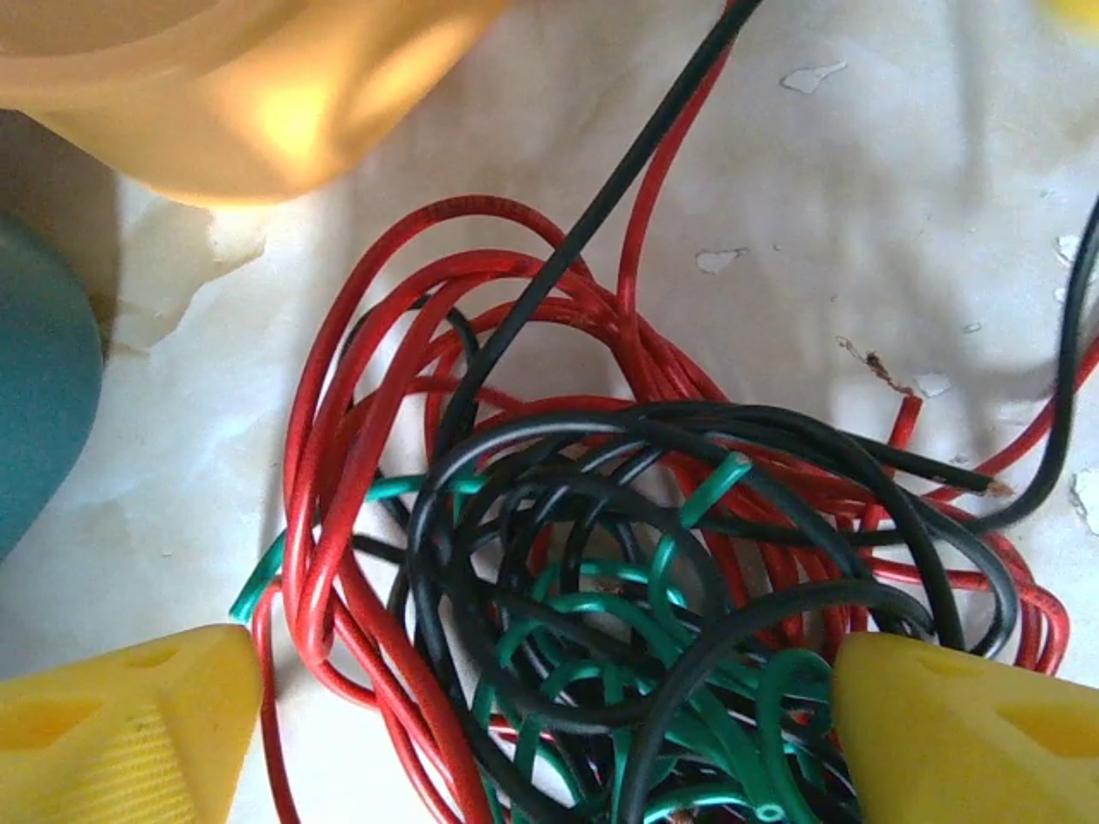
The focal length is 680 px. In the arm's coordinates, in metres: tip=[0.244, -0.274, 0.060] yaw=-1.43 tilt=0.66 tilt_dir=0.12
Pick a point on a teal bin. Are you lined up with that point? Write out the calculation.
Teal bin: at (52, 359)
Where the gripper would land if it went straight down: (542, 646)
Gap right in the image ~ -0.094 m
Gap up in the image ~ 0.051 m
Image right, in the arm's axes = (cos(yaw), sin(yaw)) = (cos(-1.43), sin(-1.43)) = (0.140, -0.990)
Image up, in the arm's axes = (-sin(yaw), cos(yaw)) = (0.990, 0.140)
Move = gap right * image right + gap up * image up = -0.094 * (0.140, -0.990) + 0.051 * (0.990, 0.140) = (0.037, 0.100) m
Target = tip + move = (0.244, -0.274) + (0.037, 0.100) = (0.281, -0.174) m
Distance to move = sqrt(0.037**2 + 0.100**2) = 0.107 m
Lined up (within 0.02 m)? 0.107 >= 0.02, so no
